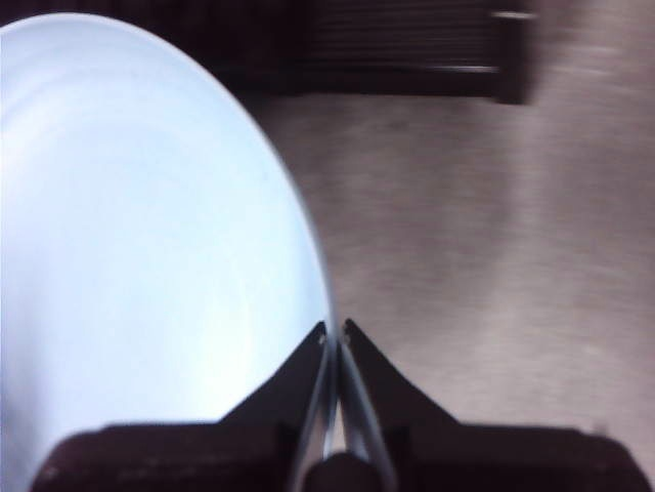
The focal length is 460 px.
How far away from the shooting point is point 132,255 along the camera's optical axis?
17.2cm

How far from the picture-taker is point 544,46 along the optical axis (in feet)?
0.719

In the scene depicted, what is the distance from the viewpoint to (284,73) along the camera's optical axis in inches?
9.31

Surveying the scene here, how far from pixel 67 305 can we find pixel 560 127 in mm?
226

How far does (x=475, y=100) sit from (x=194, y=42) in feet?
0.499

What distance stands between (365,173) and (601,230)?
11.5cm

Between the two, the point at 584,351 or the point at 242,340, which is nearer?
the point at 242,340

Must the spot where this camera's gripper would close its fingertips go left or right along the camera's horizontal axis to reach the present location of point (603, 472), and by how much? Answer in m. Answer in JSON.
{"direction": "right", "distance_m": 0.030}

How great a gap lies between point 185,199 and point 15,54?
80 millimetres

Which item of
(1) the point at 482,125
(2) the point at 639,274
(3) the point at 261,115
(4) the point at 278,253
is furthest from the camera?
(3) the point at 261,115

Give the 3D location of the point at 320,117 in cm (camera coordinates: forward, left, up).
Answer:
(26.1, 0.8, 7.2)

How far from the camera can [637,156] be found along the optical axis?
0.668 feet

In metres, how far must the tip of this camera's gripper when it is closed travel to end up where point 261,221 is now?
0.055

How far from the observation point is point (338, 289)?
0.253 meters

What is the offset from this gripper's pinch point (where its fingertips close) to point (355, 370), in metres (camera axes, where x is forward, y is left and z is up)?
(-0.024, -0.003, 0.002)

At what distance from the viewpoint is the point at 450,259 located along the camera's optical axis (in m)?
0.231

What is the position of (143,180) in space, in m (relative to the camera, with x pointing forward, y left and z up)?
(0.167, 0.069, 0.023)

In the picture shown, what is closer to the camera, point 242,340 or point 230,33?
point 242,340

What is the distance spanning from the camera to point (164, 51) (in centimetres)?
15.6

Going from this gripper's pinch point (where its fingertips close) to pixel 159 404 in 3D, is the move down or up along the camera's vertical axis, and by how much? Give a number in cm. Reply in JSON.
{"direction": "down", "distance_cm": 2.9}

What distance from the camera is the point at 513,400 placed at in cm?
21.9

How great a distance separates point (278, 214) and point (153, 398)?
0.084 meters

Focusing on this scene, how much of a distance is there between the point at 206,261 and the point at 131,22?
13.7cm

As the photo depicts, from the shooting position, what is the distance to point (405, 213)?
0.241 metres

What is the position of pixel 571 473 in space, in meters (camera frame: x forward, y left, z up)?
(0.053, -0.027, -0.026)

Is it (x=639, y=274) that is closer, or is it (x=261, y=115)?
(x=639, y=274)

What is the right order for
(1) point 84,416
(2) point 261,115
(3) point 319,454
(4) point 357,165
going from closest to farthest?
(3) point 319,454 → (1) point 84,416 → (4) point 357,165 → (2) point 261,115
